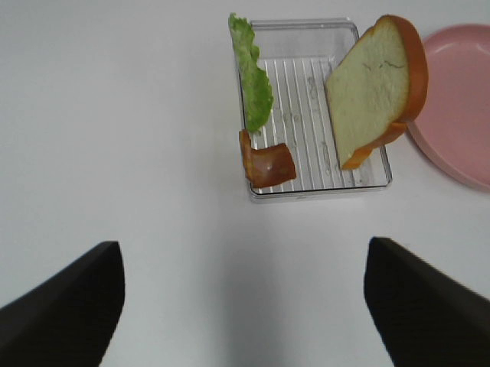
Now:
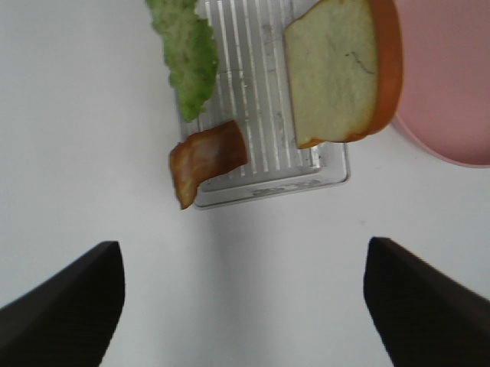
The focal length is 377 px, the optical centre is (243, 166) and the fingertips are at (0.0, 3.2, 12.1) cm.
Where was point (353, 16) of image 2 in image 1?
[383, 37]
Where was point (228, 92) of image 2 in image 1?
[280, 123]
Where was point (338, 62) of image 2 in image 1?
[374, 75]
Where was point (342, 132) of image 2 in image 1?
[382, 126]
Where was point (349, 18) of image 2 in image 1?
[380, 40]
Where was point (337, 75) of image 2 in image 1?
[374, 85]
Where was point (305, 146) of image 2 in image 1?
[348, 166]
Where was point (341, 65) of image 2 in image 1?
[376, 76]
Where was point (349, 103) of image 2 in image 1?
[386, 100]
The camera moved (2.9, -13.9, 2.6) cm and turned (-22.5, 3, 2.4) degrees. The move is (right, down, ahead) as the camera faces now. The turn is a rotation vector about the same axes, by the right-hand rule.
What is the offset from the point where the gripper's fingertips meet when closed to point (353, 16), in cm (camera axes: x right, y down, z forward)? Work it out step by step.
Match in image 1: (383, 37)
Lens distortion: small
Without the rotation = (383, 37) rotated by (22.5, -3, -2.4) degrees = (384, -168)
Shift in y = -168 - 16 = -184 px
Pixels from centre = -168 - 166 = -334 px
Depth = (focal length * move down - pixels from centre * move ahead) / shift = (377 * (-13.9) - (-334) * 2.6) / (-184) = (-5240.3 - (-868.4)) / (-184) = -4371.9 / (-184) = 23.8 cm
Right of the camera ≈ 6.8 cm
Down from the camera ≈ -9.4 cm
From the fingertips = (right, down, depth) - fingertips = (6.8, -9.4, 23.8) - (0.0, 3.2, 12.1) = (6.8, -12.6, 11.7) cm
Between the fingers? no
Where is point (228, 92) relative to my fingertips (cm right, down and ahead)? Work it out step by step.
Match in image 1: (280, 123)
Lens distortion: small
Without the rotation = (280, 123) rotated by (22.5, -3, -2.4) degrees = (258, -44)
Shift in y = -44 - 92 = -136 px
Pixels from centre = -44 - 166 = -210 px
Depth = (focal length * move down - pixels from centre * move ahead) / shift = (377 * (-13.9) - (-210) * 2.6) / (-136) = (-5240.3 - (-546)) / (-136) = -4694.3 / (-136) = 34.5 cm
Right of the camera = (x - centre x) * depth / focal length = (228 - 243) * 34.5 / 377 = -1.4 cm
Down from the camera = (y - centre y) * depth / focal length = (92 - 166) * 34.5 / 377 = -6.8 cm
From the fingertips = (right, down, depth) - fingertips = (-1.4, -6.8, 34.5) - (0.0, 3.2, 12.1) = (-1.4, -10.0, 22.4) cm
Between the fingers? no
